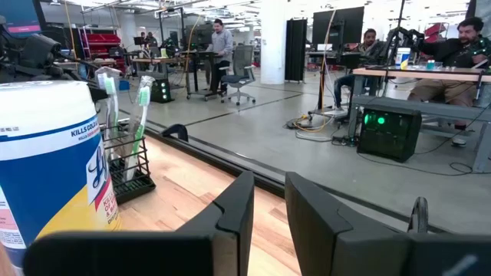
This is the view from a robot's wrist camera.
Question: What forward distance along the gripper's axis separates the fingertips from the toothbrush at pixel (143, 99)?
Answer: 29.2cm ahead.

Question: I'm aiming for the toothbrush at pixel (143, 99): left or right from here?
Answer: Left, no doubt.

